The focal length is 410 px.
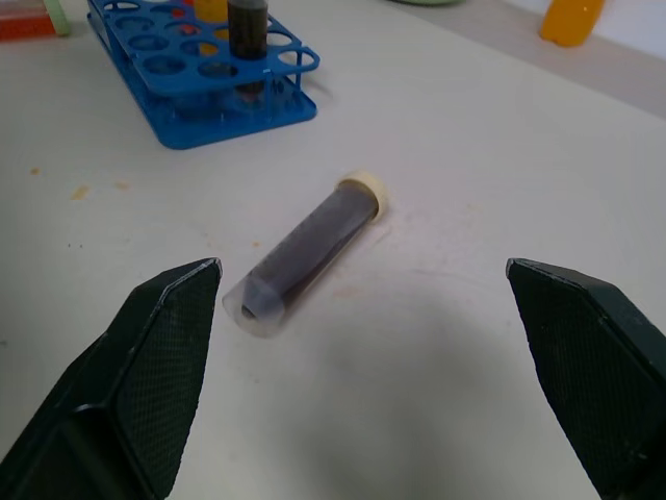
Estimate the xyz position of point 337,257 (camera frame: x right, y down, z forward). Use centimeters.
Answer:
(0.4, 0.3, 23.8)

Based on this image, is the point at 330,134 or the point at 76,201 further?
the point at 330,134

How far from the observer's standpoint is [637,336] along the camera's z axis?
63 millimetres

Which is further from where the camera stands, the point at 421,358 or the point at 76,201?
the point at 76,201

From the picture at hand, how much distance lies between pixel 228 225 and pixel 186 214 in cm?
2.7

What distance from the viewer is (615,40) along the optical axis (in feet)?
1.86

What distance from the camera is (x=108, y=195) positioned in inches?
9.90

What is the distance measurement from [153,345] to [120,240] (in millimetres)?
189

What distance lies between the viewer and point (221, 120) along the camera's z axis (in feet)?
1.01

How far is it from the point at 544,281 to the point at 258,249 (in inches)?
6.84

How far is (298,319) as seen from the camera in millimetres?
208

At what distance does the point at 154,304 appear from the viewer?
7.0 centimetres

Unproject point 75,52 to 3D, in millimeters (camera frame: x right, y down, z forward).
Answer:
(-228, -179, 363)

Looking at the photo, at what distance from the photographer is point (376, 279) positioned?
0.754ft

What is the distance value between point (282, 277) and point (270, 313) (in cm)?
1.8

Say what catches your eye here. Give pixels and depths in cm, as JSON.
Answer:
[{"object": "dark tube", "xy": [306, 253], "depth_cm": 20.8}]

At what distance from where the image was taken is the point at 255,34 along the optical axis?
289mm
